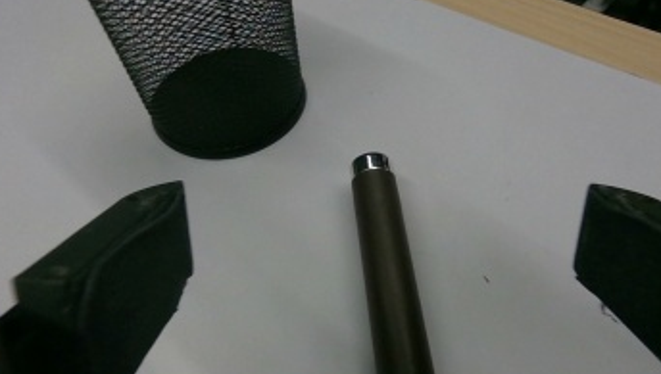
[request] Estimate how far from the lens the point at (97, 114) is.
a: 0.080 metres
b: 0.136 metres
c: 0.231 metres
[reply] c
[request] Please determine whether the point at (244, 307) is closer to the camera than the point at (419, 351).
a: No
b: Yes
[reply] a
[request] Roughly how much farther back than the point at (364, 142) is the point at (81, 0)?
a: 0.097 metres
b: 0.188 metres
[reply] a
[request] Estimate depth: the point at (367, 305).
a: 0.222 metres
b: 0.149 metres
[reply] b
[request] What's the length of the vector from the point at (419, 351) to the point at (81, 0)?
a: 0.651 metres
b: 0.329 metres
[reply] b
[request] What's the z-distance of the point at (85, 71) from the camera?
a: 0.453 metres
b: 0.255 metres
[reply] b
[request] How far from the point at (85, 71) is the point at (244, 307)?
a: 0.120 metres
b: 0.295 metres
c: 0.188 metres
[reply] c
